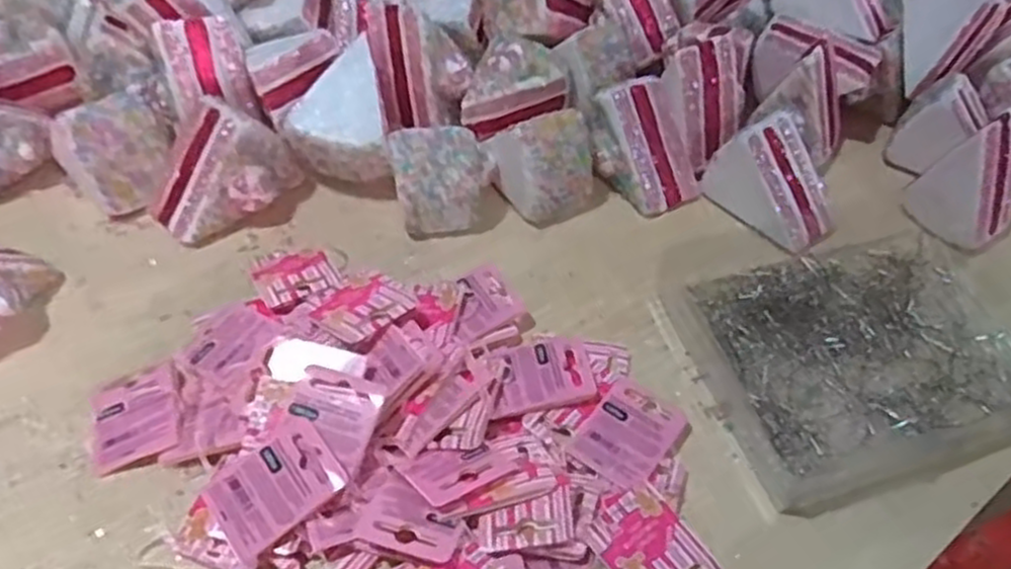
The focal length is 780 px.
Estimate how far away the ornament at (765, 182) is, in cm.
54.1
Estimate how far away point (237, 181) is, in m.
0.475
